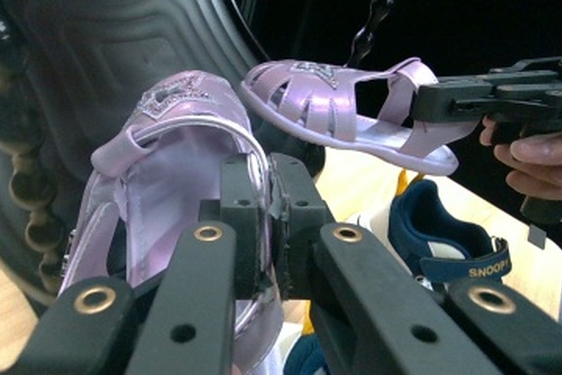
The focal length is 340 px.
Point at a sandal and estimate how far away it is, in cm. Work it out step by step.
Position in the image: (298, 92)
Edges: (251, 69), (471, 130)
Size in the image = √((471 - 251)² + (130 - 69)²) = 228 px
Real size ≈ 15.4 cm
Depth = focal length · real size / size in the image = 340 · 15.4 / 228 = 23.0 cm
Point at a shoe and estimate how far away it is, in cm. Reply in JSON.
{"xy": [445, 249], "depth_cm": 28.7}
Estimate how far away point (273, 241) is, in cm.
9.3
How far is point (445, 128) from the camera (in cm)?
22.6
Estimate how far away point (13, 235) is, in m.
0.173
